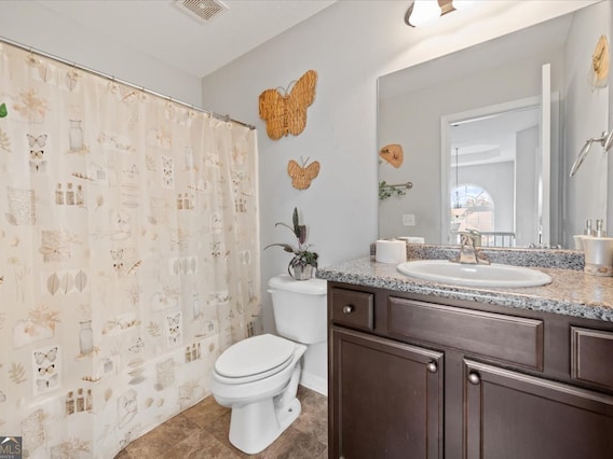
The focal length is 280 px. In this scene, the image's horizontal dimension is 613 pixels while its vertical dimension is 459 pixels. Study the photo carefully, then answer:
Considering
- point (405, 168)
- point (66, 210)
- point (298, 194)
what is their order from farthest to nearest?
point (298, 194) → point (405, 168) → point (66, 210)

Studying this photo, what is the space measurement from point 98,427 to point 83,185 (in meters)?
1.14

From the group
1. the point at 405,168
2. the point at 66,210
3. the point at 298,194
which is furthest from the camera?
the point at 298,194

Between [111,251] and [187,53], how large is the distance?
160cm

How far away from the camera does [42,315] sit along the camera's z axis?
1.16 metres

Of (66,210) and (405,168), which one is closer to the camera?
(66,210)

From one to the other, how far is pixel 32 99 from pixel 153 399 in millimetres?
1558

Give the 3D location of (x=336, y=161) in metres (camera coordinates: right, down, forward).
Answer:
(0.18, -0.42, 1.72)

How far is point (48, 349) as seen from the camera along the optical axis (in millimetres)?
1182

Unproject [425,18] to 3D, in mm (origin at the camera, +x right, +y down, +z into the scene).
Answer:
(563, -1000, 1353)

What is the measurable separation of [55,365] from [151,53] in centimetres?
210

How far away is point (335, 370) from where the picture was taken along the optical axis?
3.78 ft

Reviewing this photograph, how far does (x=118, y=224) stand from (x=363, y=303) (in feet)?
4.08

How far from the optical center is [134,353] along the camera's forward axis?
1460 millimetres

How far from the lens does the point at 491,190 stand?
130 cm

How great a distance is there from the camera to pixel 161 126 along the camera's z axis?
158cm

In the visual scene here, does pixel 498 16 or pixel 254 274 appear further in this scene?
pixel 254 274

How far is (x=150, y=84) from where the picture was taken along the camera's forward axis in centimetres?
213

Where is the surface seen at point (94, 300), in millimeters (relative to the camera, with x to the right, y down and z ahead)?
(-1002, 334, 1306)

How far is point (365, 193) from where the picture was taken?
162 cm

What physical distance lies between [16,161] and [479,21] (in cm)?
207

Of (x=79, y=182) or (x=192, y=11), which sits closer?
(x=79, y=182)

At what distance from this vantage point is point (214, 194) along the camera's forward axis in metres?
1.84
